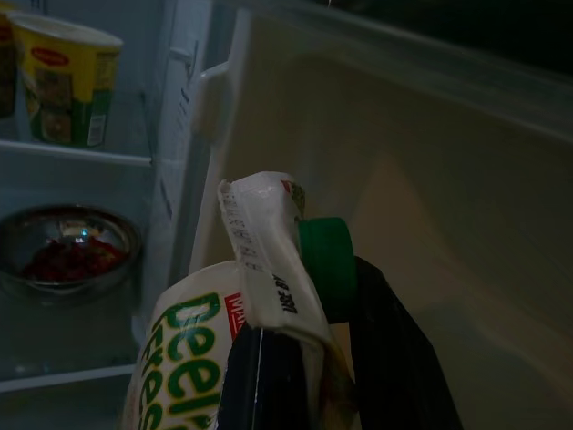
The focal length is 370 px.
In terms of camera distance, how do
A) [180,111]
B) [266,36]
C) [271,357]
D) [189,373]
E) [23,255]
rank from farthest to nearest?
[23,255], [180,111], [266,36], [189,373], [271,357]

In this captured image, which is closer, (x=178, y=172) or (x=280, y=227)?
(x=280, y=227)

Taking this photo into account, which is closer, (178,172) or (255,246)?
(255,246)

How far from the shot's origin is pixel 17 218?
0.455m

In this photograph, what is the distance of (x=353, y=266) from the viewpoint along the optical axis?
8.5cm

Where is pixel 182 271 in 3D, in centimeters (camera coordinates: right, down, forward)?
(-9.0, 4.9, 31.9)

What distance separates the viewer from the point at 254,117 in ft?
0.552

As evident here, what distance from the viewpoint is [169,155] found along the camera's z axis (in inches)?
12.67

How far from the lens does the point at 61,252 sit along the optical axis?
471 mm

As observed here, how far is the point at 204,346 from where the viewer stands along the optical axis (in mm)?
110

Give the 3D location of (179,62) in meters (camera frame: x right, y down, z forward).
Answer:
(-0.087, -0.125, 0.298)

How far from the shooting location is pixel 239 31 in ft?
0.505

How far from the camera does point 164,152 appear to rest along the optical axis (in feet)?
1.122

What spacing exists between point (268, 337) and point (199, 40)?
0.231 metres

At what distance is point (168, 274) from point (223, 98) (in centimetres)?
20.0

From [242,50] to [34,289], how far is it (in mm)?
379

